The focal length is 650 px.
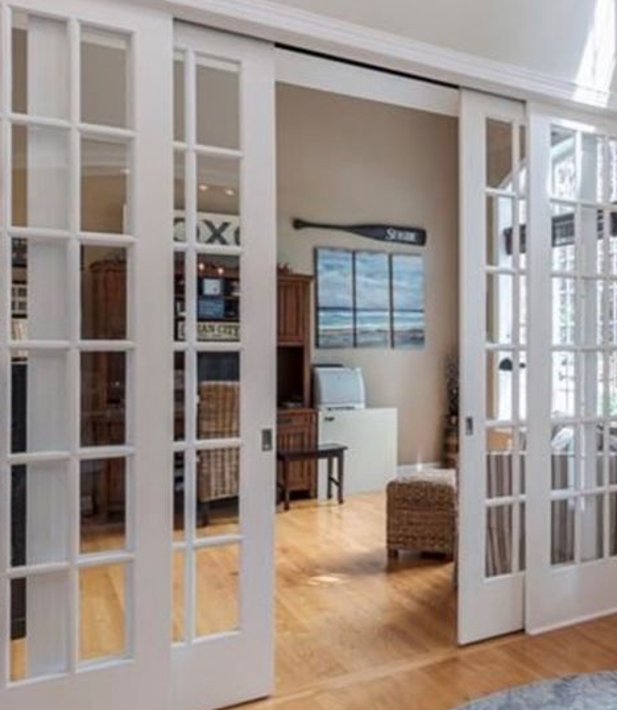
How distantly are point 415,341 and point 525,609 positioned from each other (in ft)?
11.9

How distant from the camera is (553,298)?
9.33 ft

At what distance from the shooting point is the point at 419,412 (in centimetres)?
623

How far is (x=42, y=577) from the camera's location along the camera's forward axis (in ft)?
6.32

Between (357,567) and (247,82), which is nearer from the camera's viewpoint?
(247,82)

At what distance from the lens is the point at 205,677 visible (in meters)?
2.18

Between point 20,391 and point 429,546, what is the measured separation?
2.59 metres

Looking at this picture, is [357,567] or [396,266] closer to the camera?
[357,567]

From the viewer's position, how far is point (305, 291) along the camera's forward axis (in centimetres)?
549

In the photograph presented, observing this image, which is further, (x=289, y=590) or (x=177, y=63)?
(x=289, y=590)

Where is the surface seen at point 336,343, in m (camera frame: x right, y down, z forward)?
(0.25, -0.11, 5.90)

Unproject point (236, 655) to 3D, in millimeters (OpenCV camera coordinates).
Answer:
(-248, 1028, 2231)

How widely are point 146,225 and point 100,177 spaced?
20 cm

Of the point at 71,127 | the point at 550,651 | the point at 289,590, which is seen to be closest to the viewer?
the point at 71,127

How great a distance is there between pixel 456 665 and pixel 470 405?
101cm

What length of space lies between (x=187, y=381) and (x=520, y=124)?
1797mm

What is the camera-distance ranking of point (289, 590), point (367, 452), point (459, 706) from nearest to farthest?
1. point (459, 706)
2. point (289, 590)
3. point (367, 452)

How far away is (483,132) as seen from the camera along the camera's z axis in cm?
267

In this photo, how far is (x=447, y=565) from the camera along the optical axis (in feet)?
12.2

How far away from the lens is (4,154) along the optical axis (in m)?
1.84

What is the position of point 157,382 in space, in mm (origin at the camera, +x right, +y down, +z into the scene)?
(-478, 86, 2034)

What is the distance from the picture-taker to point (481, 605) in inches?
107

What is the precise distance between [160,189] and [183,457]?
0.87 metres
